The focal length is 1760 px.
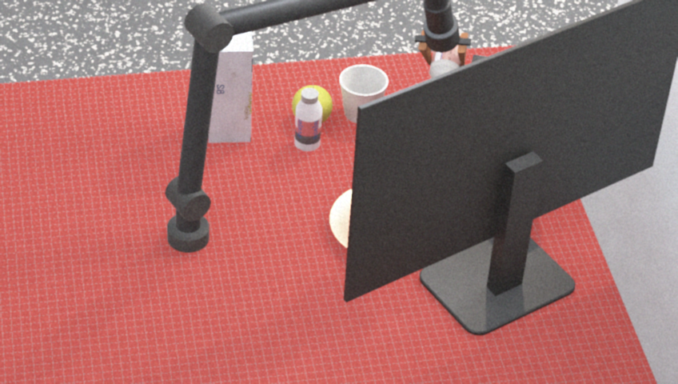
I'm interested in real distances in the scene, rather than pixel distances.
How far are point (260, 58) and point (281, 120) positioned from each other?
4.910 ft

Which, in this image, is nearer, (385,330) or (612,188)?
(385,330)

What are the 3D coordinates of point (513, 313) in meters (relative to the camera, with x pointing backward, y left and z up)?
(-2.846, -0.282, -0.195)

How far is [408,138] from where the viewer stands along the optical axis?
253.3cm

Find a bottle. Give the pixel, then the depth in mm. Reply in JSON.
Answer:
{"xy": [308, 121], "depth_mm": 3082}

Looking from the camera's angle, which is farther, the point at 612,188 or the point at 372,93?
the point at 612,188

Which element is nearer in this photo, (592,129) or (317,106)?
(592,129)

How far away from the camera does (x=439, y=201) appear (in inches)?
105.06

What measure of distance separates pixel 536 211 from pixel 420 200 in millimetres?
282

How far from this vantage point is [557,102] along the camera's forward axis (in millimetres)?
2690

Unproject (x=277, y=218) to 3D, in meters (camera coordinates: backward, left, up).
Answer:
(-2.998, 0.104, -0.044)

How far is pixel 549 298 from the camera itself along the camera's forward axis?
2874 millimetres

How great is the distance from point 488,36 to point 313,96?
179.6 cm

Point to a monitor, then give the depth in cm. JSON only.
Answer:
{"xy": [505, 161], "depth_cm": 270.5}

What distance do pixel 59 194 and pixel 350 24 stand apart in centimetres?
190.7

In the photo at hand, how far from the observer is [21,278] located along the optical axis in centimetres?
286.1

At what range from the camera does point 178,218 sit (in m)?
2.896

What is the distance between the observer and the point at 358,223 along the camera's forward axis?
101.83 inches

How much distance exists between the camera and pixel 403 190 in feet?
8.528
